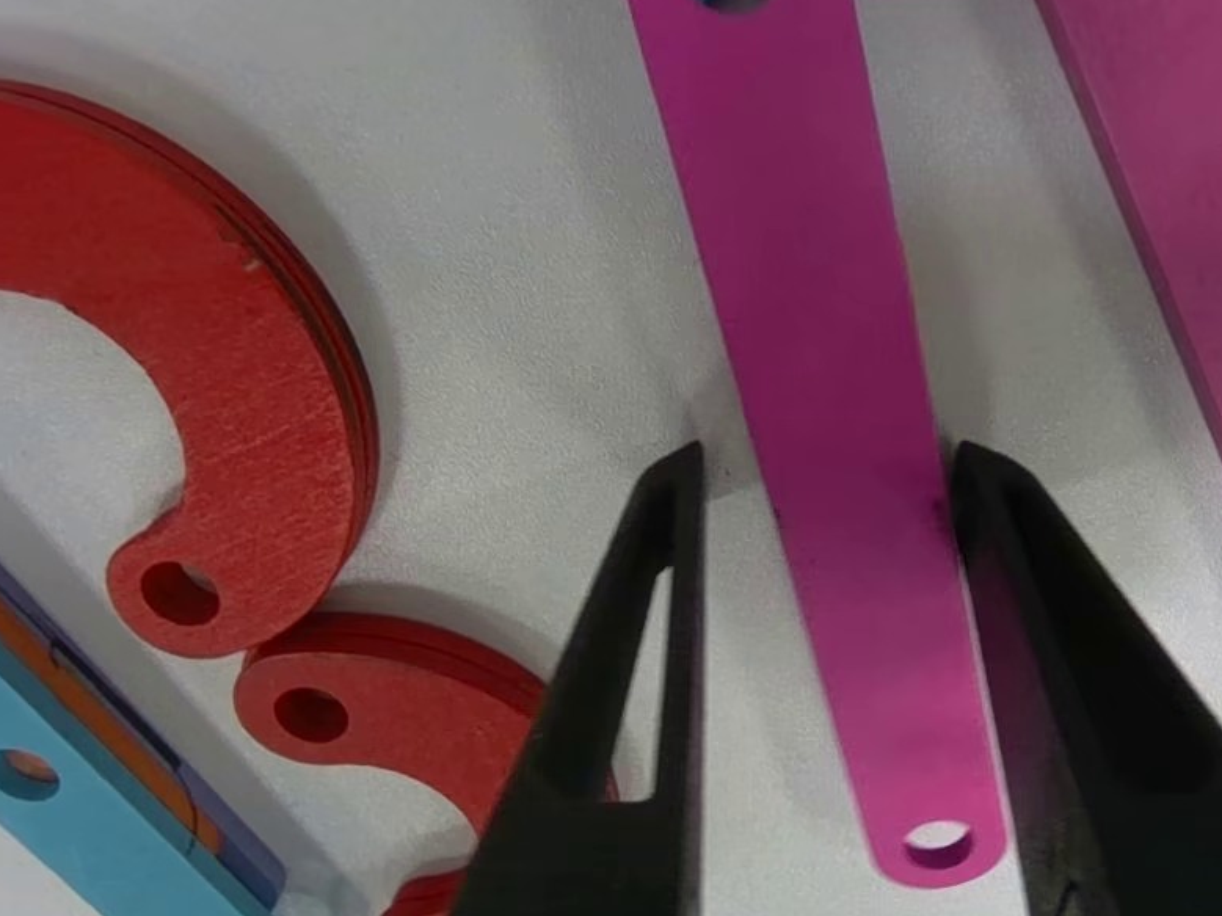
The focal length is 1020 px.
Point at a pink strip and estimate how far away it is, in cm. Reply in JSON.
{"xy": [758, 76], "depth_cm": 9.2}
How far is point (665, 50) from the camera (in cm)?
9.1
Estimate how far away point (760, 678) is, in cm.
14.1
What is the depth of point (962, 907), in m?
0.164
